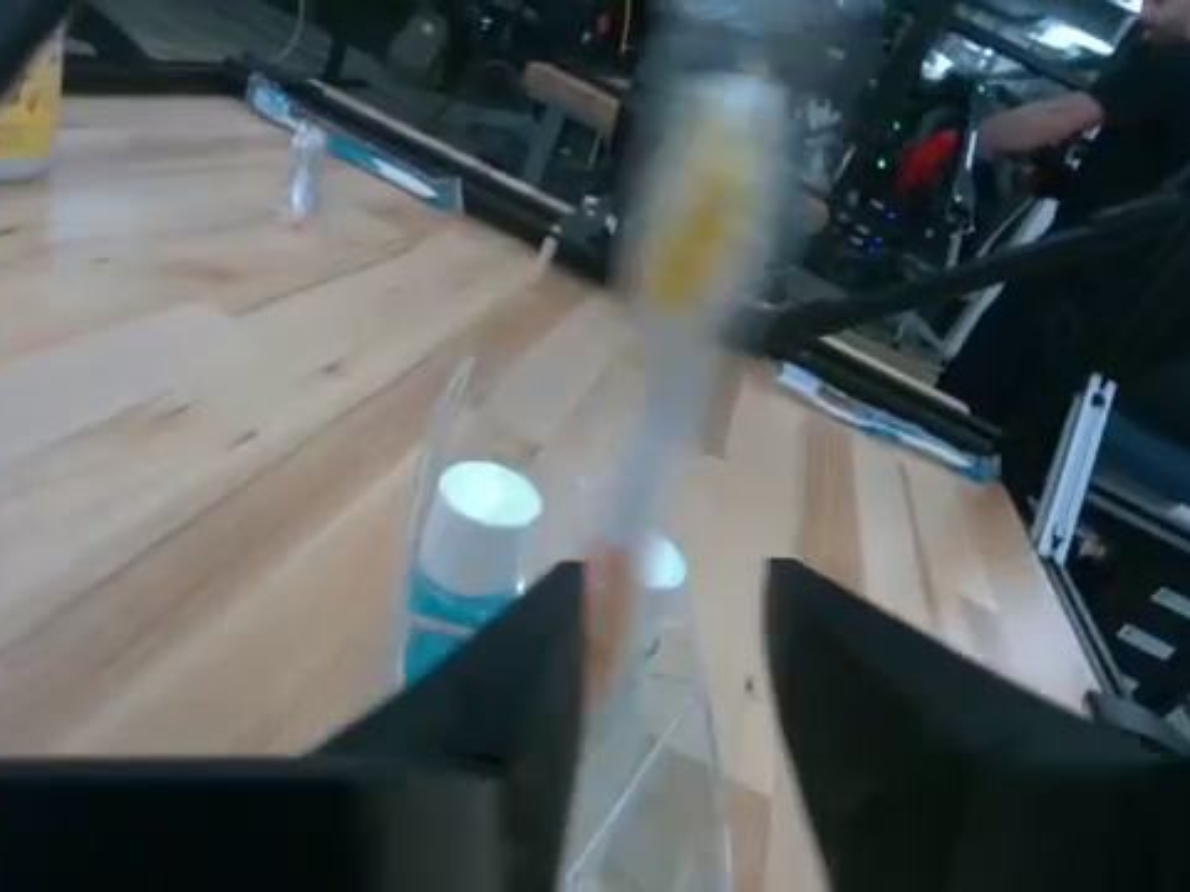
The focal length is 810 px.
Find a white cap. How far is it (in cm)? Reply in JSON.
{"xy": [487, 509], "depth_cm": 17.2}
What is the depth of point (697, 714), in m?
0.287
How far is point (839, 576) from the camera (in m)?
0.417
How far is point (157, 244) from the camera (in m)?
0.410
